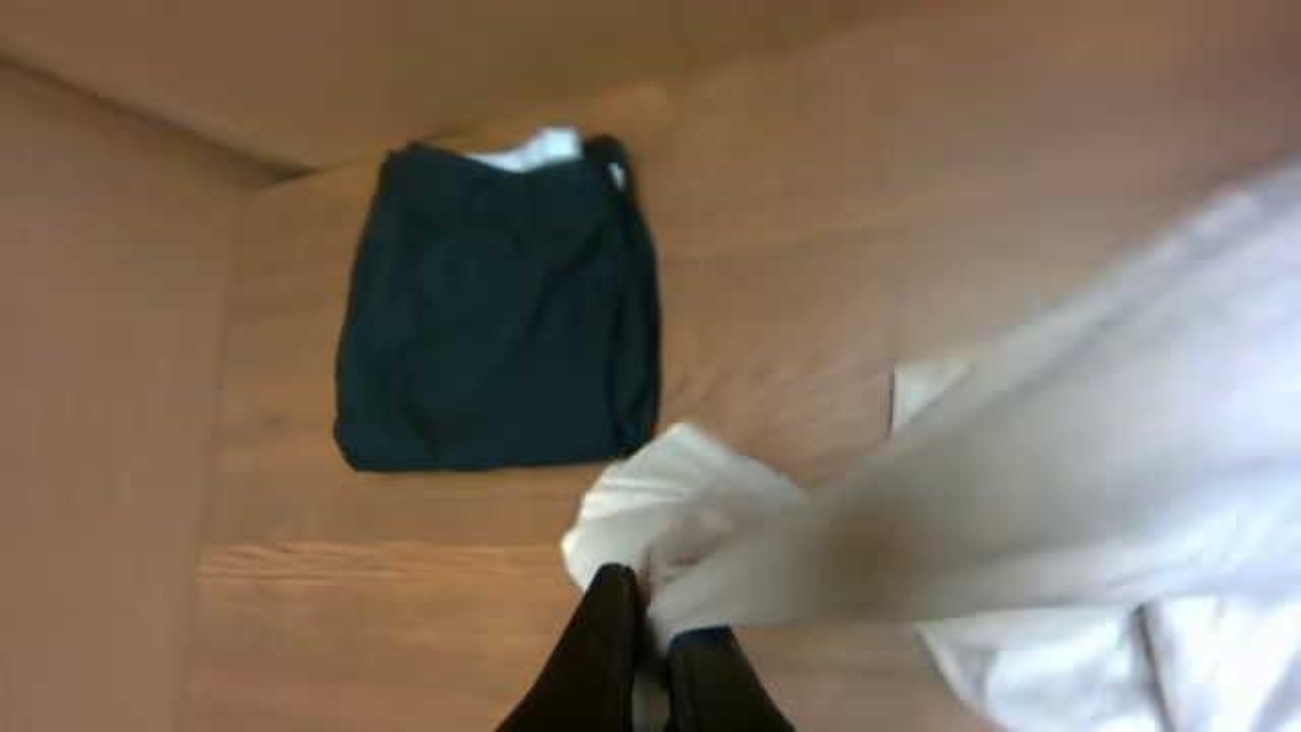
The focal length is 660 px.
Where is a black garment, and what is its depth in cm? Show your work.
Pixel: (499, 364)
Edge pixels: (492, 168), (499, 467)
Size in the image = √((499 − 492)² + (467 − 168)²) = 299 px
Actual size ≈ 24.5 cm
Depth = focal length × actual size ÷ size in the image = 660 × 24.5 ÷ 299 = 54.1 cm
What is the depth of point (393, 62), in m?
0.519
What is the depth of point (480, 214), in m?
0.536
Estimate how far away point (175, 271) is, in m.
0.646
